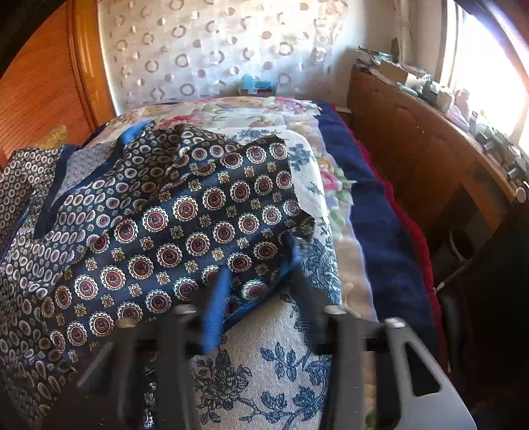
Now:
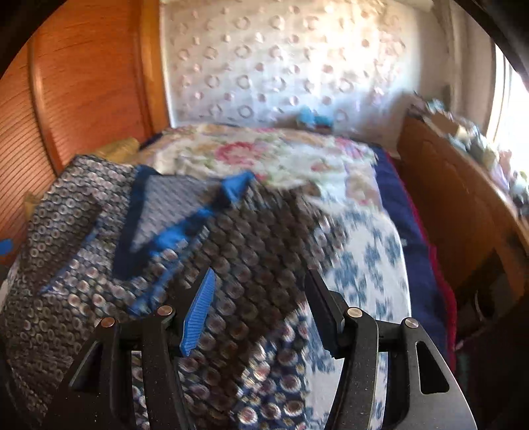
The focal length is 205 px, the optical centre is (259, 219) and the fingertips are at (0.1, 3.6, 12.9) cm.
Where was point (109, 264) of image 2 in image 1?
[33, 229]
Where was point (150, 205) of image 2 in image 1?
[69, 173]
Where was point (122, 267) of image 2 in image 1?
[42, 227]
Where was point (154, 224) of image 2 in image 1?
[68, 186]
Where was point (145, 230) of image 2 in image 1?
[61, 193]
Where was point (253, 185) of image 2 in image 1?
[147, 127]
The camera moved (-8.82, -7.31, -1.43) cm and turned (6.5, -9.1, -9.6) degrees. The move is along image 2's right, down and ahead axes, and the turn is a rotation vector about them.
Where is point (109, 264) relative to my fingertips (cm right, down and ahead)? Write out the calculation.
In image 1: (33, 229)
Lens distortion: too large to triangulate
Depth: about 20.4 cm
Right of the camera: about -19.0 cm
Down from the camera: about 5.8 cm
Offset = (right, down, depth) - fingertips = (-19.0, 5.8, 20.4) - (0.1, 3.6, 12.9) = (-19.1, 2.2, 7.5) cm
Would closing now pinch that exact spot? no
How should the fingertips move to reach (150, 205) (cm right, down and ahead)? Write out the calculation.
In image 1: (69, 173)
Lens distortion: too large to triangulate
Depth: about 28.6 cm
Right of the camera: about -16.8 cm
Down from the camera: about -2.1 cm
Offset = (right, down, depth) - fingertips = (-16.8, -2.1, 28.6) - (0.1, 3.6, 12.9) = (-16.9, -5.7, 15.7) cm
Would closing now pinch that exact spot? no
